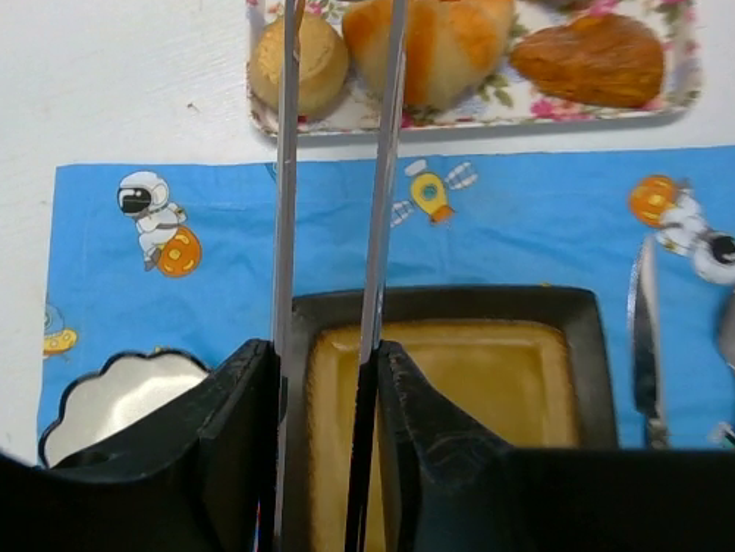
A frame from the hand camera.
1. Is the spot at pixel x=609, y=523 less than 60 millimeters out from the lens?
Yep.
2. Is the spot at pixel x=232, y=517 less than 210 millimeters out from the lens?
Yep.
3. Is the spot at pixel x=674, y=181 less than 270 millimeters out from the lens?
Nope.
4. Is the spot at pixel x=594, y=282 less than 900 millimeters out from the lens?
Yep.
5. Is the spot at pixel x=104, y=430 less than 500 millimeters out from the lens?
Yep.
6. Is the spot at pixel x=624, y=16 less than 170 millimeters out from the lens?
Nope.
